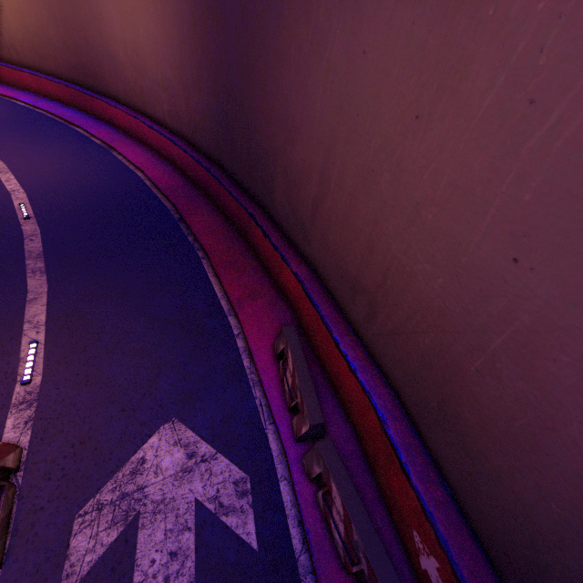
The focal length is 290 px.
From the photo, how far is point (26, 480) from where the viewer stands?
17.3 feet

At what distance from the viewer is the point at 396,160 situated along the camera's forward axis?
486 centimetres

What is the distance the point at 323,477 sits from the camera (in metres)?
5.33

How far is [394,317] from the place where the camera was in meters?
5.56

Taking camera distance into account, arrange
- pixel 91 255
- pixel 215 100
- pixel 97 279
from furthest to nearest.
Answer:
pixel 215 100, pixel 91 255, pixel 97 279

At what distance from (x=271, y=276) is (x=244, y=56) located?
6667 millimetres

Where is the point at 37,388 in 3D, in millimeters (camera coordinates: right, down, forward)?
(-5606, 2144, 6441)

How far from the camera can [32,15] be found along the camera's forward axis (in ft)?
58.0

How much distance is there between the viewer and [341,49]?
5551mm

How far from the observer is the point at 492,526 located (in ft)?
13.4

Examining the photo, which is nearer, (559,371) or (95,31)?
(559,371)

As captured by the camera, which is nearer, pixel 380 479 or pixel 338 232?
pixel 380 479

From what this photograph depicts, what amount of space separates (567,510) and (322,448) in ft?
10.9

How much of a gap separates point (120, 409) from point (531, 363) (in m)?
7.36

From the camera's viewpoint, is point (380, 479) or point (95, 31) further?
point (95, 31)

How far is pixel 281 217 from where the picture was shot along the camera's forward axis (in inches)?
371

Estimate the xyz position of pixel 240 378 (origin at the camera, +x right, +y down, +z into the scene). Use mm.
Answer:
(-1281, 2166, 7258)

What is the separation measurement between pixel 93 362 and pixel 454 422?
776 centimetres

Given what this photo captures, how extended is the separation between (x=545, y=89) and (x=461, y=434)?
14.6ft

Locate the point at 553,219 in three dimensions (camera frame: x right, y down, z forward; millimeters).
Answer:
(2713, -741, 3020)

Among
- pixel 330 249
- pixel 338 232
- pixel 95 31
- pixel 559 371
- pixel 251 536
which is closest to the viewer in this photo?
pixel 559 371

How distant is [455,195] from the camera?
3.99 meters

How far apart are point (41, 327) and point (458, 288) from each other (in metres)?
9.54
